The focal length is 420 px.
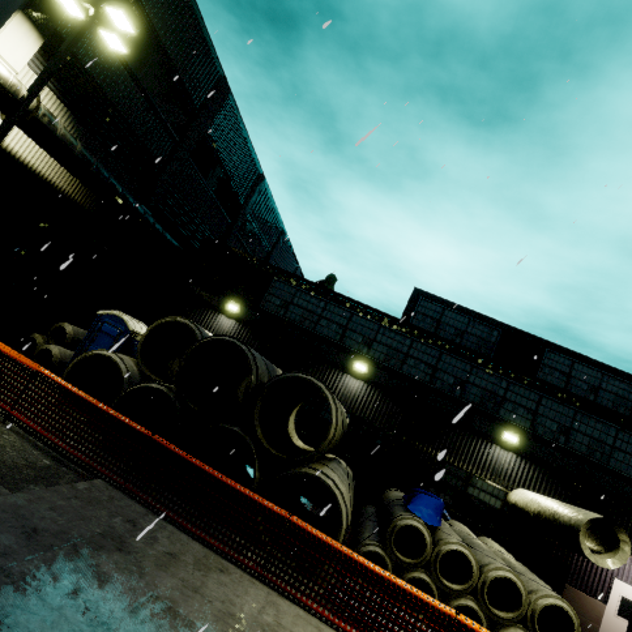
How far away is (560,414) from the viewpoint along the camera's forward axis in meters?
15.8

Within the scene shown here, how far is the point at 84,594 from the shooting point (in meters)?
4.75

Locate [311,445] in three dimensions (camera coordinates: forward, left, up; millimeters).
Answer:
(16322, 184, -4960)

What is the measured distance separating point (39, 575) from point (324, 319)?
45.2 ft

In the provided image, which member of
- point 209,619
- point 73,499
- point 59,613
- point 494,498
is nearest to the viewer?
point 59,613

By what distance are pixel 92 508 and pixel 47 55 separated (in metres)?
13.1

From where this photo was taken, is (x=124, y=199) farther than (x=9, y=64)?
Yes

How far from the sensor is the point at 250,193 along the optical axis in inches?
1064

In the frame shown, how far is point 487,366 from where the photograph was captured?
16.4m

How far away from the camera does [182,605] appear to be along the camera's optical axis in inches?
216

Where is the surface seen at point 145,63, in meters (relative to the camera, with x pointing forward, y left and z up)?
(15.65, 6.59, 9.80)

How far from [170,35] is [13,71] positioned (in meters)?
6.80

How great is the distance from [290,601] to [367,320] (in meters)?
11.7

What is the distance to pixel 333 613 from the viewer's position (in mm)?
7004

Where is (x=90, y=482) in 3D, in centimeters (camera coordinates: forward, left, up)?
(758, 405, -297)

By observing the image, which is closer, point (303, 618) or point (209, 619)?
point (209, 619)

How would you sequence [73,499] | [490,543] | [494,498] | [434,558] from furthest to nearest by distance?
1. [494,498]
2. [490,543]
3. [434,558]
4. [73,499]

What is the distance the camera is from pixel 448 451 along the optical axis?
620 inches

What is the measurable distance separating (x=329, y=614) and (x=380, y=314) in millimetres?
11656

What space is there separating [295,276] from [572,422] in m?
12.0

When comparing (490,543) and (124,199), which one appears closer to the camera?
(490,543)

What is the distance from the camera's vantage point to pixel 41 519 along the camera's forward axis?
571 centimetres

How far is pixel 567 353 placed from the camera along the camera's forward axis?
1904 cm
